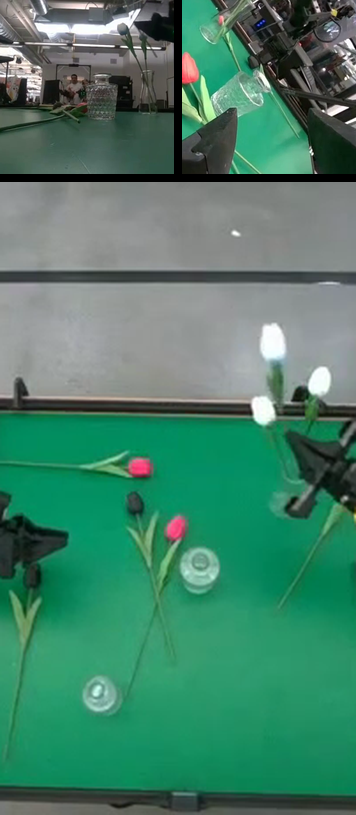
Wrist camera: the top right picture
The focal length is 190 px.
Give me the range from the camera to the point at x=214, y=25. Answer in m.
0.464 m.
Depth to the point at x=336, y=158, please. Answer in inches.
2.9 in.
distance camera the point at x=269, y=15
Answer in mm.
1052 mm.
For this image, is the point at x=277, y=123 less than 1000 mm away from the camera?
Yes.
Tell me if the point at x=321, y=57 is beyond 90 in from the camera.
Yes.
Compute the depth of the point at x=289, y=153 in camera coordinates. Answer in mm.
541 mm.
